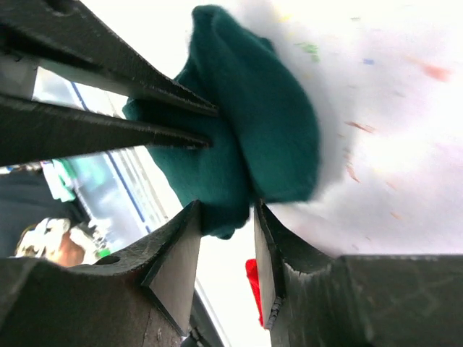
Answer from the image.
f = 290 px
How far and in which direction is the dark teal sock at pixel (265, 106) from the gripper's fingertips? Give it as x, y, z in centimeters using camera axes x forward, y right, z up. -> (-3.8, 1.6, 4.4)
